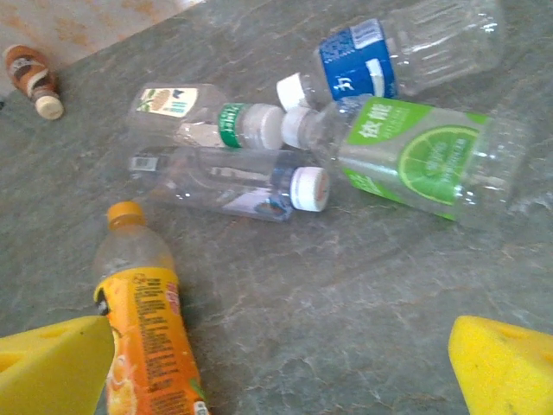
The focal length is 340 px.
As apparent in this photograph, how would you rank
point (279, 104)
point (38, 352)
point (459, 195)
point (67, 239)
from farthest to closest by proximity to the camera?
point (67, 239), point (279, 104), point (459, 195), point (38, 352)

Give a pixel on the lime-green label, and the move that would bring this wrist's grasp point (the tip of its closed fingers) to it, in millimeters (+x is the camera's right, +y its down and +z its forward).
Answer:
[423, 160], offset (82, -60, 98)

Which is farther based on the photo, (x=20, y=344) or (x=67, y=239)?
(x=67, y=239)

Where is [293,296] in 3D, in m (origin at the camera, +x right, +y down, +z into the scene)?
(0.010, 0.068, 0.251)

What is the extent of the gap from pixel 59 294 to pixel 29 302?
4.7cm

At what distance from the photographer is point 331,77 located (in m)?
0.246

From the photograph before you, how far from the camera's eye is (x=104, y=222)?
14.78 inches

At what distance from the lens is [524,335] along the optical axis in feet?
0.254

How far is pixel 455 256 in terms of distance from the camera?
0.217 metres

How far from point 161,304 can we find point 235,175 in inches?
4.32

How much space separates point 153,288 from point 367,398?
0.538ft

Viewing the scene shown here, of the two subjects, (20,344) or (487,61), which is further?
(487,61)

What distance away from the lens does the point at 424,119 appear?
0.201 m

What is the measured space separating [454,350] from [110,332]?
9.6 cm

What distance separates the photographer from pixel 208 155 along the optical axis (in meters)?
0.273

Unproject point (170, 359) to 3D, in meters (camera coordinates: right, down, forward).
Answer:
(-0.073, 0.103, 0.223)

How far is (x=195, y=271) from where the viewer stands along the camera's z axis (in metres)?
0.297

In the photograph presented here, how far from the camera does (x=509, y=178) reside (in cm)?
17.4
